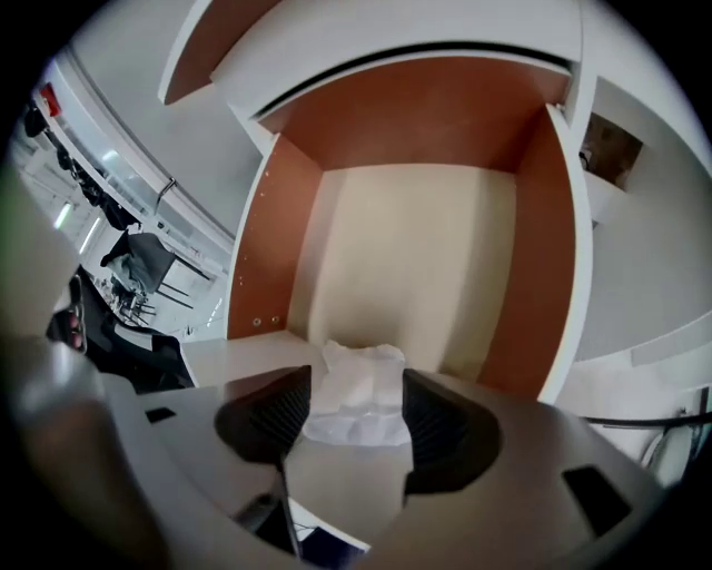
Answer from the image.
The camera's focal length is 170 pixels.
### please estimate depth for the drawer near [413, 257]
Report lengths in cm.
roughly 18.1 cm

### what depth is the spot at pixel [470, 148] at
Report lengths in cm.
roughly 12.8 cm

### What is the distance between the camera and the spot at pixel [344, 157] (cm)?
roughly 20.2 cm

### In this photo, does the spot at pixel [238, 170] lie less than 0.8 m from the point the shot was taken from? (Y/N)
Y

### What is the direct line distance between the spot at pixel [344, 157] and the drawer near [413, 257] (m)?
roughly 0.171 m

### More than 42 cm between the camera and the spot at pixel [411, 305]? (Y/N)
N

